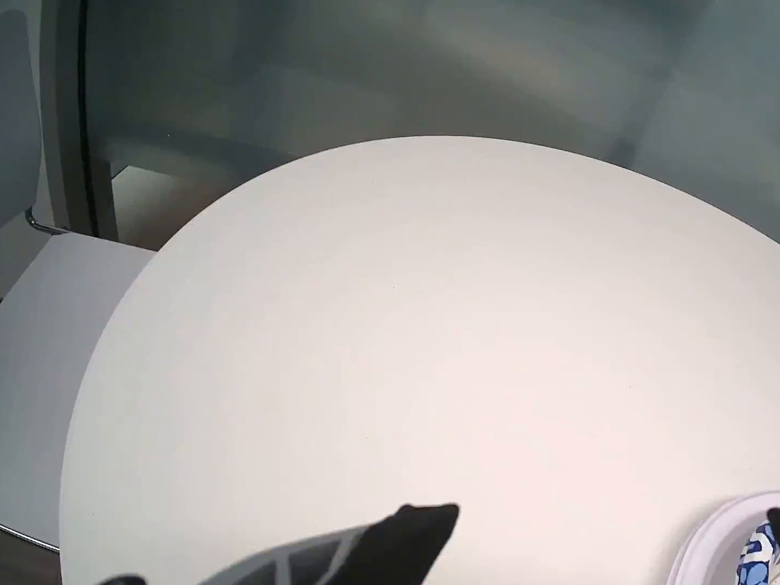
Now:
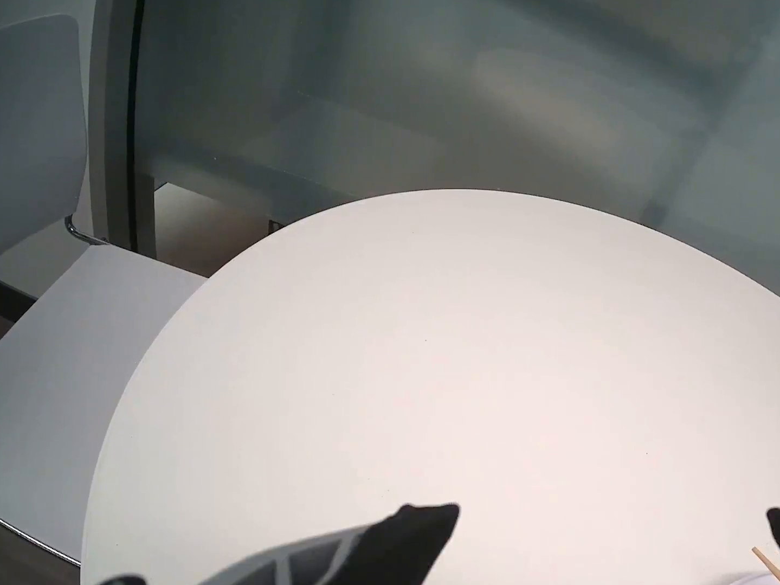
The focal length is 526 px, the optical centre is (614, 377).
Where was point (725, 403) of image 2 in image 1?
[706, 337]
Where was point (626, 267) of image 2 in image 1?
[598, 208]
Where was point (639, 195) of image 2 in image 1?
[607, 134]
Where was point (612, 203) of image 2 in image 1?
[579, 146]
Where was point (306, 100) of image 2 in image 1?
[257, 65]
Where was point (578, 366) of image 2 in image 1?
[555, 307]
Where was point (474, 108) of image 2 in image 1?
[429, 58]
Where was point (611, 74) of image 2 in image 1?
[569, 11]
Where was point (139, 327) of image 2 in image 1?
[108, 312]
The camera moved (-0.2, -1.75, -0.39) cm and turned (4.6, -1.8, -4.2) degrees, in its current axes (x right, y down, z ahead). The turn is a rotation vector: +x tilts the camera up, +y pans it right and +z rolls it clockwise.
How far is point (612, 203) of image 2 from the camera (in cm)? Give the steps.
In image 1: (579, 146)
Lens distortion: small
Corrected for the turn = (579, 146) rotated by (-4.6, 1.8, 4.2) degrees = (611, 194)
Parallax in y = 194 − 203 = -9 px, too small to triangulate
Estimated depth ≈ 88.9 cm
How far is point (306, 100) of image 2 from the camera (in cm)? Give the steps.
In image 1: (257, 65)
Lens distortion: too large to triangulate
Estimated depth ≈ 76.0 cm
